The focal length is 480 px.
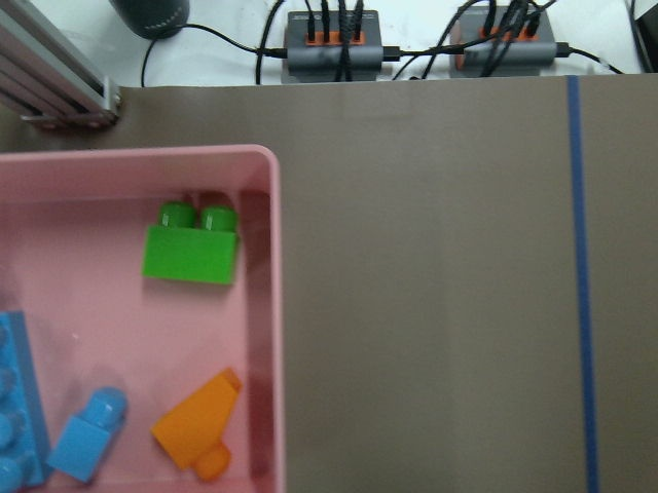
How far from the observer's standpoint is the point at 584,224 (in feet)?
1.278

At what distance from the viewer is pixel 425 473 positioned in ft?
1.210

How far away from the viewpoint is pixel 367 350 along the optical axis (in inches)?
14.74

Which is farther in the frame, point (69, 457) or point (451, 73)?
point (451, 73)

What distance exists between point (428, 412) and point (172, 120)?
0.308 metres

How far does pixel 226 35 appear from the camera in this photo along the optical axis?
0.501 metres

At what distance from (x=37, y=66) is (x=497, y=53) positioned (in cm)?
37.2

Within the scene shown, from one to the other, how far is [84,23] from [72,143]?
199mm

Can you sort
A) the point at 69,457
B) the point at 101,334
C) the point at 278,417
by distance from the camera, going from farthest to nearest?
the point at 101,334
the point at 69,457
the point at 278,417

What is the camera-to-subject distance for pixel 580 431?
376mm

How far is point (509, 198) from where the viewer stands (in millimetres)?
389

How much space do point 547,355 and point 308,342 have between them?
19.1cm

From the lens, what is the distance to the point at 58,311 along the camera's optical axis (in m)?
0.368

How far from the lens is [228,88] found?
38.6 centimetres

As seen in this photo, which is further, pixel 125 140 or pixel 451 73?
pixel 451 73

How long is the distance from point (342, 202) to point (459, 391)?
0.176 m

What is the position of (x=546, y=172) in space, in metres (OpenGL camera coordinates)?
(0.178, 0.060, -0.391)

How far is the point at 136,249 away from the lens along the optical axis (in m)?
0.373

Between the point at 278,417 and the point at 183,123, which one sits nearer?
the point at 278,417

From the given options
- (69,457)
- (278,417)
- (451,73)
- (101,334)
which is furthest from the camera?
(451,73)

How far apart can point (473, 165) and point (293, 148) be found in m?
0.148

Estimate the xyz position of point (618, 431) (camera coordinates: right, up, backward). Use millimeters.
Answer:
(229, -149, -377)

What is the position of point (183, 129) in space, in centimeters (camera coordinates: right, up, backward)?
(-11.8, 9.2, -38.2)
